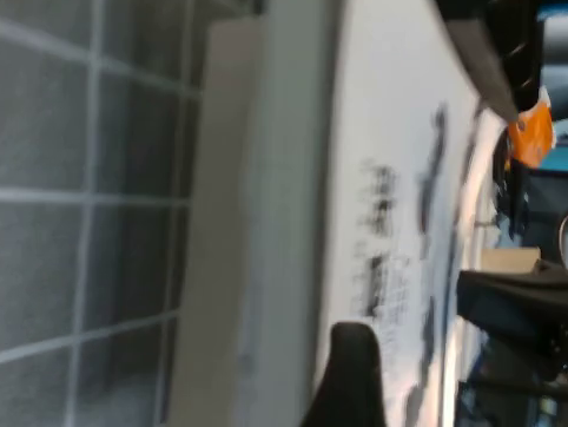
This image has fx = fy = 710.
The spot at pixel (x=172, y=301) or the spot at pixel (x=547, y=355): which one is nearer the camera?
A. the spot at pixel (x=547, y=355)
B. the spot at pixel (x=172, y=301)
B
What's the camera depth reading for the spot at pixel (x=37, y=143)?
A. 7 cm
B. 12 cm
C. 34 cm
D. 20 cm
D
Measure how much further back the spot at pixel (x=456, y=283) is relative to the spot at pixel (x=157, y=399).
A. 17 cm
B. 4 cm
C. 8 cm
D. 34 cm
A
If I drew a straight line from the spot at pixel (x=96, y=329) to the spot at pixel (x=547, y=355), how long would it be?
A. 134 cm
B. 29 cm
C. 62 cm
B
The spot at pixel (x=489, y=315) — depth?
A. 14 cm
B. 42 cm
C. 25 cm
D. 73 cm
B
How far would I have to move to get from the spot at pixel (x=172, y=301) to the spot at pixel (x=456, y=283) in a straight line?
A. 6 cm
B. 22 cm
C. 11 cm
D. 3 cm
B
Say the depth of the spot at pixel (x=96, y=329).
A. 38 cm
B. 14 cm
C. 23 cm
C
